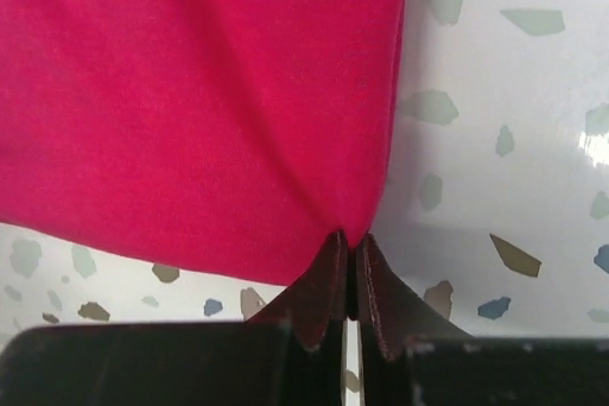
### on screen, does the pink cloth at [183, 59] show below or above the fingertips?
above

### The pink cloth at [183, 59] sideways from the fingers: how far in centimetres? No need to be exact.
left by 5 cm

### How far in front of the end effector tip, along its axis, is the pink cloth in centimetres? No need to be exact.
about 4 cm

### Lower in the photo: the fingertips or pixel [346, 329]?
pixel [346, 329]

